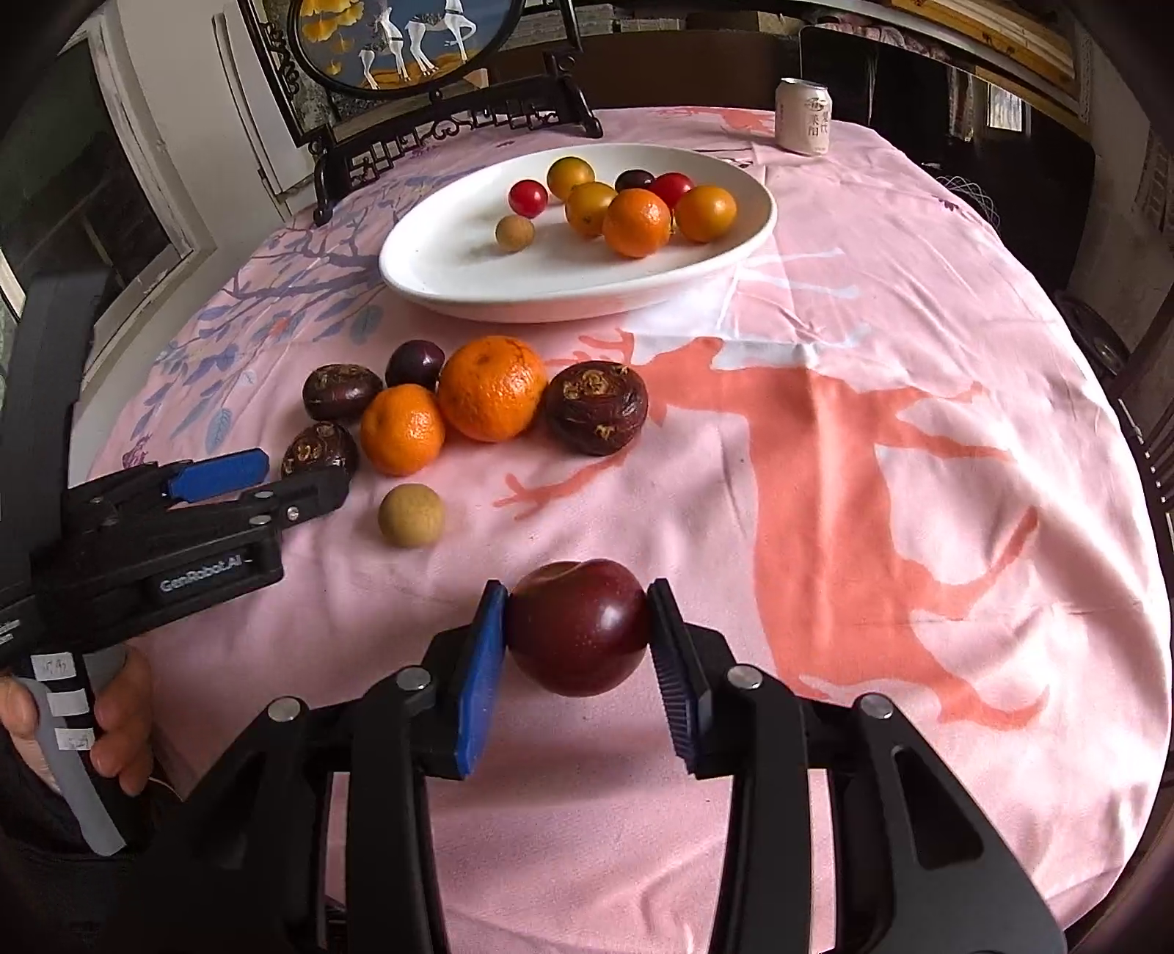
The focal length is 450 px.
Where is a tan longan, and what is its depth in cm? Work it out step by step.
Position in the image: (412, 515)
Opposite edges: (412, 483), (412, 548)
Span in pixels = 548 − 483 = 65 px
Actual span ≈ 2.3 cm
Depth = focal length × actual span / span in pixels = 450 × 2.3 / 65 = 15.9 cm
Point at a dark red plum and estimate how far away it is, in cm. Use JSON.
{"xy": [579, 635], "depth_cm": 10.0}
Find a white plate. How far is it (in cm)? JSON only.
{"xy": [456, 282], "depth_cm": 25.3}
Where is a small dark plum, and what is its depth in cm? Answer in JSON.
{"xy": [416, 362], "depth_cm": 18.8}
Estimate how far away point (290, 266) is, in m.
0.39
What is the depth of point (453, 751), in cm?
6.2
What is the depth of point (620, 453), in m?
0.17
